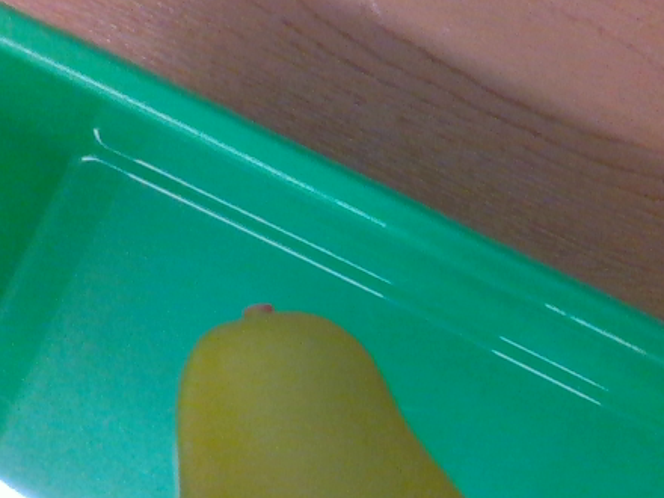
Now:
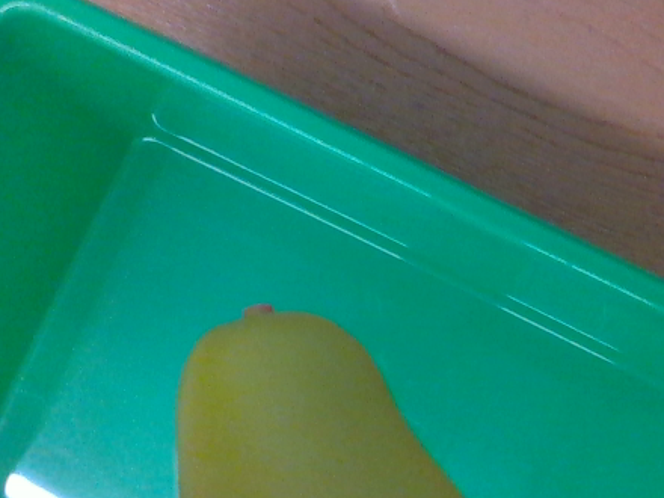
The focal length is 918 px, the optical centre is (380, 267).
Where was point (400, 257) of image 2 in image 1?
[381, 294]
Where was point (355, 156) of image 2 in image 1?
[316, 187]
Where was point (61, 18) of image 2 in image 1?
out of view
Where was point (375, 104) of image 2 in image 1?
[352, 118]
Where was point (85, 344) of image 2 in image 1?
[16, 395]
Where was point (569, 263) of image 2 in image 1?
[579, 319]
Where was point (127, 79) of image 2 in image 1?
[47, 91]
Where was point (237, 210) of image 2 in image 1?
[193, 240]
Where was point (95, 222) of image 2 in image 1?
[29, 254]
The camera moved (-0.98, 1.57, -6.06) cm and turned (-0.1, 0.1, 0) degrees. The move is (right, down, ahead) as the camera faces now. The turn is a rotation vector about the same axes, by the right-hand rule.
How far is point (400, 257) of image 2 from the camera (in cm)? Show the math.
In image 1: (381, 294)
Lens distortion: small
Corrected for the turn = (381, 294) rotated by (0.1, -0.1, 0) degrees = (379, 292)
Shift in y = 292 - 257 = 35 px
Pixels from centre = 292 - 267 = 25 px
Depth = (focal length · move down - pixels from centre · move ahead) / shift = (918 · 1.57 - 25 · (-6.06)) / 35 = (1441.26 - (-151.5)) / 35 = 1592.76 / 35 = 45.5 cm
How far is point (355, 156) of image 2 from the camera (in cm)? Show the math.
In image 1: (316, 187)
Lens distortion: small
Corrected for the turn = (316, 187) rotated by (0.1, -0.1, 0) degrees = (314, 185)
Shift in x = 314 - 355 = -41 px
Pixels from centre = 314 - 380 = -66 px
Depth = (focal length · move right - pixels from centre · move ahead) / shift = (918 · (-0.98) - (-66) · (-6.06)) / (-41) = (-899.64 - 399.96) / (-41) = -1299.6 / (-41) = 31.7 cm
